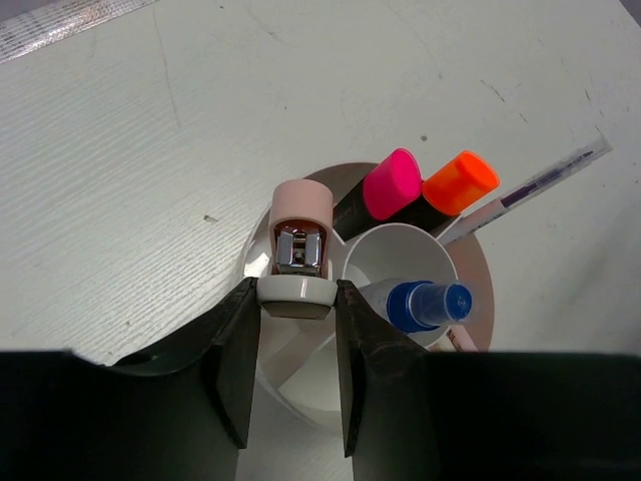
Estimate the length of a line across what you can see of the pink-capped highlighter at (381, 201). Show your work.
Real size ≈ 2.5 cm
Edge pixels: (361, 179), (393, 214)
Size in pixels = √((393 − 361)² + (214 − 179)²) = 47 px
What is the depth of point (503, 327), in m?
0.337
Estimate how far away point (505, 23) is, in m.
0.426
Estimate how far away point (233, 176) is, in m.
0.298
